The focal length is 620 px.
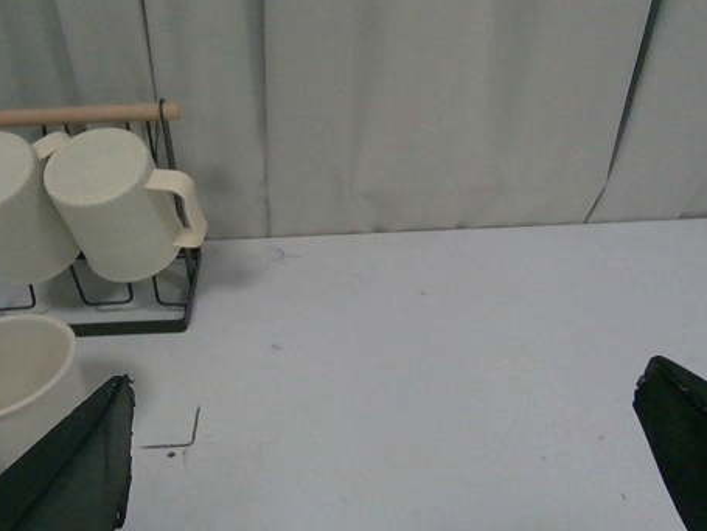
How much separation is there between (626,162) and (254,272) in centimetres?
38.6

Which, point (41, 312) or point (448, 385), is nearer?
point (448, 385)

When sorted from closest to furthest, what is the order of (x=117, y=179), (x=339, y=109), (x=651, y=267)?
(x=117, y=179), (x=339, y=109), (x=651, y=267)

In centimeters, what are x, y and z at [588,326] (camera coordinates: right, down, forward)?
(19.8, 5.2, 54.2)

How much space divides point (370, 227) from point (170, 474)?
0.34 m

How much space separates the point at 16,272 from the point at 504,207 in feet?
1.54

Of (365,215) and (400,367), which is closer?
(400,367)

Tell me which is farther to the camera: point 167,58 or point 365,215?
point 365,215

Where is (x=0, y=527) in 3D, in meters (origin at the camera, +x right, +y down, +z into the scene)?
(-0.039, 0.029, 0.066)

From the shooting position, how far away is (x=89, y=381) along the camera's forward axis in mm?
471

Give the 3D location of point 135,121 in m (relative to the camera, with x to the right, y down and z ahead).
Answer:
(-0.179, -0.118, 0.493)

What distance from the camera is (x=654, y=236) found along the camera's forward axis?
673 millimetres

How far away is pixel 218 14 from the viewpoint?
493 mm

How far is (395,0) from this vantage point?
0.50m

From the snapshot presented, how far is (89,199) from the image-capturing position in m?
0.41

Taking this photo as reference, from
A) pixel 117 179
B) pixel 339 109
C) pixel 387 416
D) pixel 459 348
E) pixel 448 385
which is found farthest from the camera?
pixel 339 109

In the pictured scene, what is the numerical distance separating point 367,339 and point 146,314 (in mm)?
192

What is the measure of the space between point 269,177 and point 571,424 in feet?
1.13

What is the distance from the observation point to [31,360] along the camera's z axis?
1.322 ft

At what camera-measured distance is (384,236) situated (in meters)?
0.67

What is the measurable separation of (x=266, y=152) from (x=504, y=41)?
0.24 metres

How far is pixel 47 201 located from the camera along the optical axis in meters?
0.43

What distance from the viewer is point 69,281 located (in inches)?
21.68
